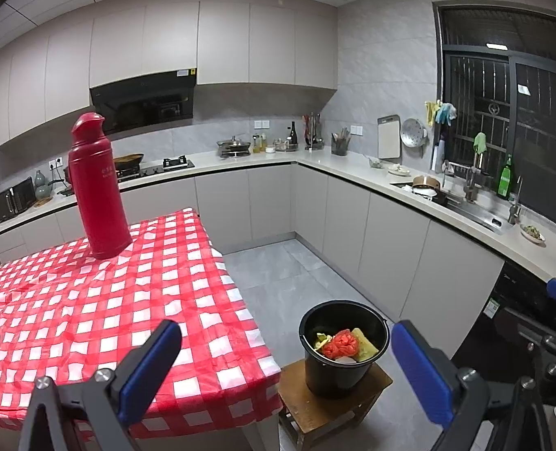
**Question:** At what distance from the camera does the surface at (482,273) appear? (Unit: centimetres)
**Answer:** 80.4 centimetres

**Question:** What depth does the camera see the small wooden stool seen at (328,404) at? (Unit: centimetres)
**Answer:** 59.5 centimetres

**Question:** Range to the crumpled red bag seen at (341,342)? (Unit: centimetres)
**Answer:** 57.9 centimetres

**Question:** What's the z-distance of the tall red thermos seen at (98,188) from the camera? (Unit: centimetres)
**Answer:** 49.9 centimetres

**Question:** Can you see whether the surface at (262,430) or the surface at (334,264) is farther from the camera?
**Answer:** the surface at (334,264)

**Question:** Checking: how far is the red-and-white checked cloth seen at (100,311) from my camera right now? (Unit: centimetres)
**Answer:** 37.7 centimetres

